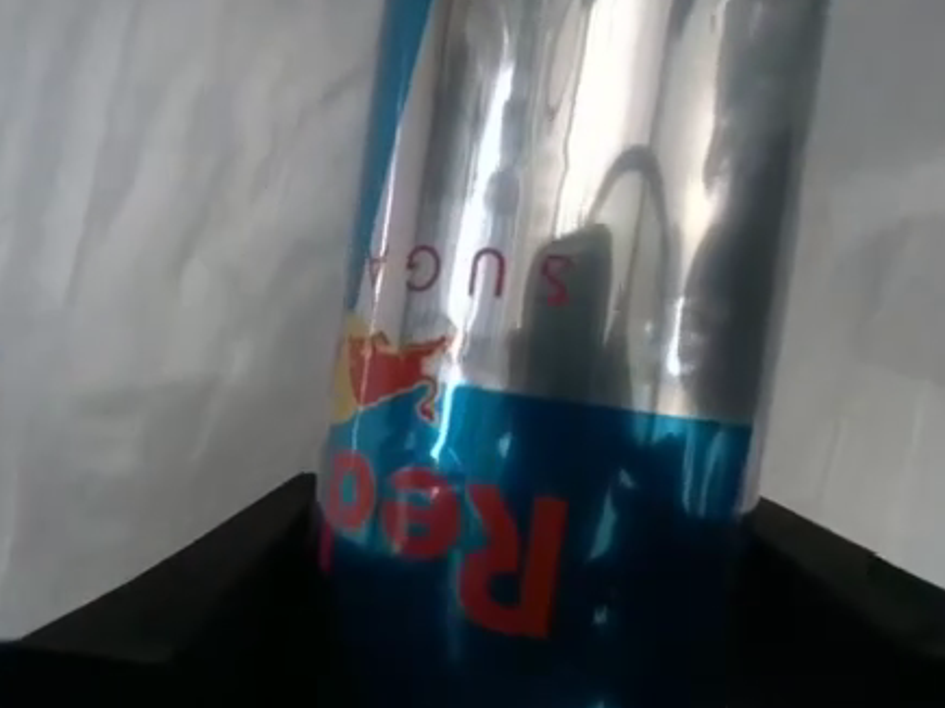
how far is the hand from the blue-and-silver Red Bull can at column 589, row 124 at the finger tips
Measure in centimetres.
I'd put it at 6.0 cm.

